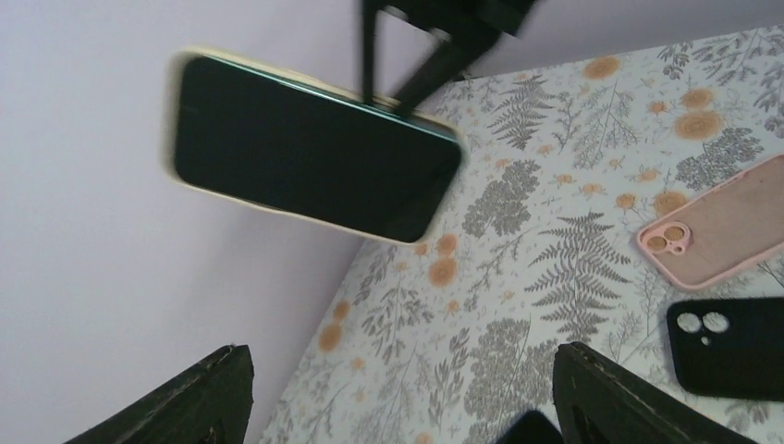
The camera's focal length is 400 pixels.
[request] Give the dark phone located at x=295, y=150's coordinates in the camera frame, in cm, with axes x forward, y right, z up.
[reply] (20.2, -5.0, 3.6)
